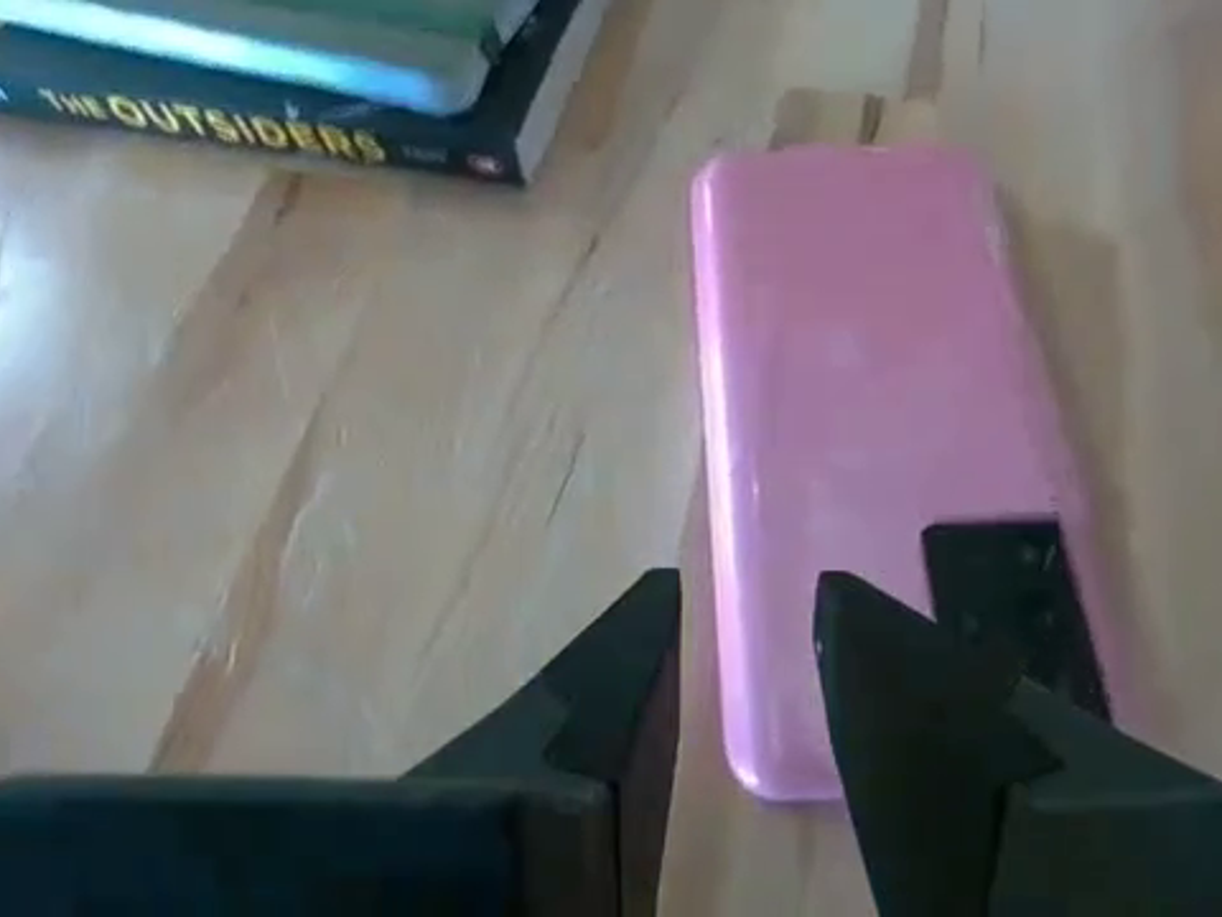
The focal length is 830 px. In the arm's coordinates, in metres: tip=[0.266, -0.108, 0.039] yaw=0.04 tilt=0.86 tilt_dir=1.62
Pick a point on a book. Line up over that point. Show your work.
Book: pixel (230, 115)
Spot straight below the gripper: (730, 688)
Gap right in the picture: about -0.128 m
Gap up in the picture: about 0.152 m
Picture right, in the arm's axes = (cos(yaw), sin(yaw)) = (cos(0.04), sin(0.04)) = (0.999, 0.040)
Picture up, in the arm's axes = (-sin(yaw), cos(yaw)) = (-0.040, 0.999)
Move = gap right * picture right + gap up * picture up = -0.128 * (0.999, 0.040) + 0.152 * (-0.040, 0.999) = (-0.134, 0.147) m
New position = tip + move = (0.266, -0.108) + (-0.134, 0.147) = (0.132, 0.039) m
Distance to move = sqrt((-0.134)^2 + 0.147^2) = 0.199 m
Lined up before moving (within 0.02 m)? 0.199 >= 0.02, so no
